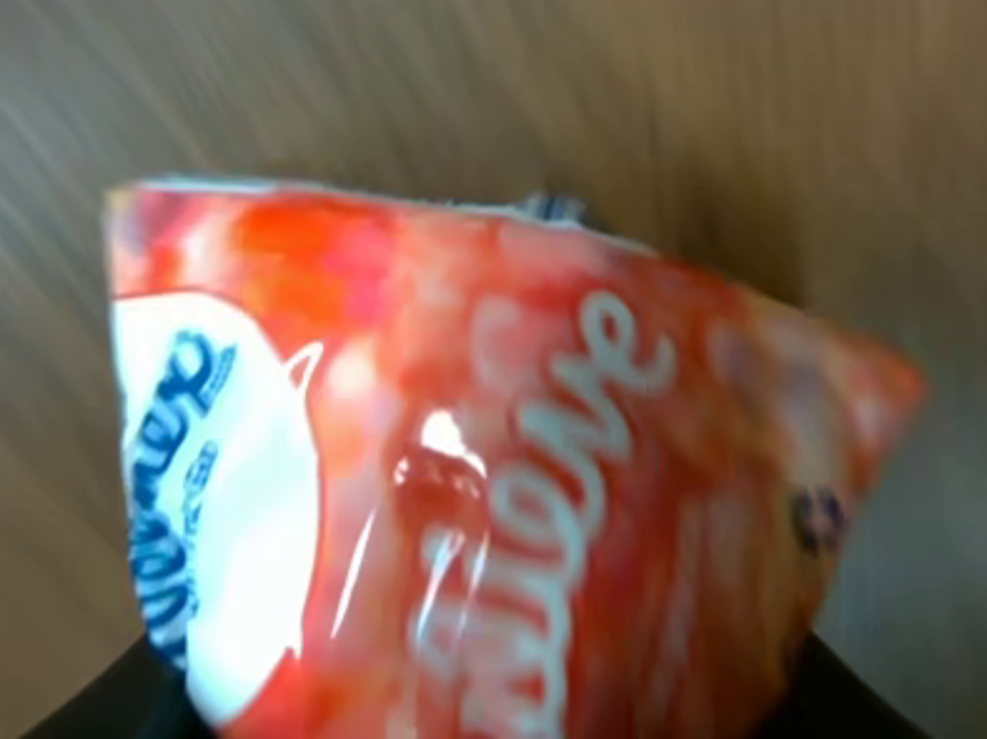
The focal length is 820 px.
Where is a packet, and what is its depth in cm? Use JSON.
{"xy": [502, 452], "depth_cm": 5.5}
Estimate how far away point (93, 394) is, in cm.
10.1
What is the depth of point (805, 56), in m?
0.079
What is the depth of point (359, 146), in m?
0.087
